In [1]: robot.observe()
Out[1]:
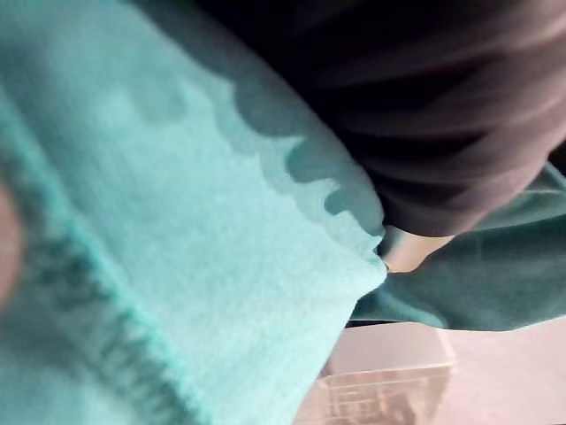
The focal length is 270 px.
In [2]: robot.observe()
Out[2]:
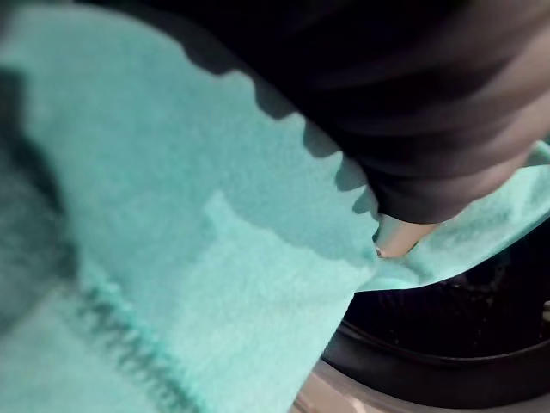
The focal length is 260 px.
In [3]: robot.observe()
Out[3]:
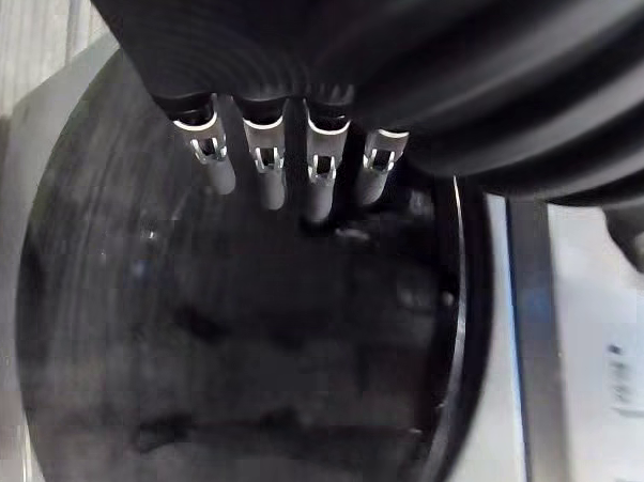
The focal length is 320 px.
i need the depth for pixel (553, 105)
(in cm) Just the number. 5.6
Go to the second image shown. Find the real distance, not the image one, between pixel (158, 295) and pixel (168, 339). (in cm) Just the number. 1.2
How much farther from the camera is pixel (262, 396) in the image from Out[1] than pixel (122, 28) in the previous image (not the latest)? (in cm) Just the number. 2.2
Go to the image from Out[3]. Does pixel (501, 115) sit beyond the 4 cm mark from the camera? yes
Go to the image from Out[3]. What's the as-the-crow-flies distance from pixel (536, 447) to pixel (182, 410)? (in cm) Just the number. 18.4
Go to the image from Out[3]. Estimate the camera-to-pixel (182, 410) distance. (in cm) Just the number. 19.6
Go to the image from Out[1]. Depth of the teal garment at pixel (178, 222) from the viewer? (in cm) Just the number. 5.4
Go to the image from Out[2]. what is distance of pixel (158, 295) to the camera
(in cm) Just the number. 6.7
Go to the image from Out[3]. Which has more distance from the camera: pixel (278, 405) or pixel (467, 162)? pixel (278, 405)
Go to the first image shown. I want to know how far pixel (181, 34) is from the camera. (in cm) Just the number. 6.2
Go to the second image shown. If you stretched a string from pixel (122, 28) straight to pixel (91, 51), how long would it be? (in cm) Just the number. 0.8
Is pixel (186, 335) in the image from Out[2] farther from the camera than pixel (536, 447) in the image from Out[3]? no
